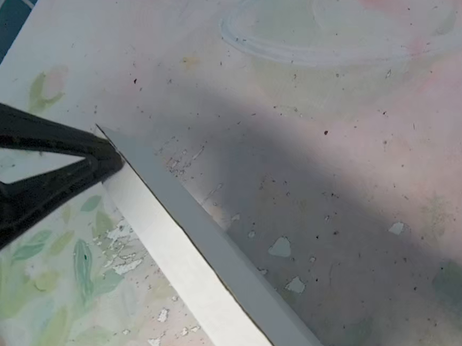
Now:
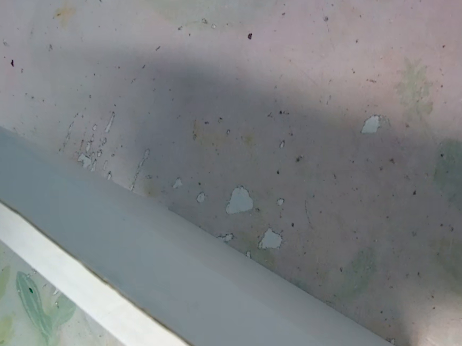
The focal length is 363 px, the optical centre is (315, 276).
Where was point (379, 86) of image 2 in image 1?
[410, 203]
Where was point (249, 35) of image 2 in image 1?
[326, 132]
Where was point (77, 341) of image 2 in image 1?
[110, 311]
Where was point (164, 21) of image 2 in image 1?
[265, 97]
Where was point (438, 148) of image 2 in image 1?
[441, 263]
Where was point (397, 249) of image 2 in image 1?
[391, 326]
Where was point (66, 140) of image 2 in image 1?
[157, 153]
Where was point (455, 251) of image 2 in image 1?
[434, 343]
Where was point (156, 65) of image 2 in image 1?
[248, 125]
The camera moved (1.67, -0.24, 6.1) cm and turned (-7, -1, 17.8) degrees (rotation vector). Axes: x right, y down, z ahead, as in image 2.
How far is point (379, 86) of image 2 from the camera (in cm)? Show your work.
In image 1: (410, 203)
Lens distortion: small, but non-square pixels can throw off triangulation
Depth ≈ 22.6 cm
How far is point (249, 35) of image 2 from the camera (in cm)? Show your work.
In image 1: (326, 132)
Lens distortion: small, but non-square pixels can throw off triangulation
Depth ≈ 25.3 cm
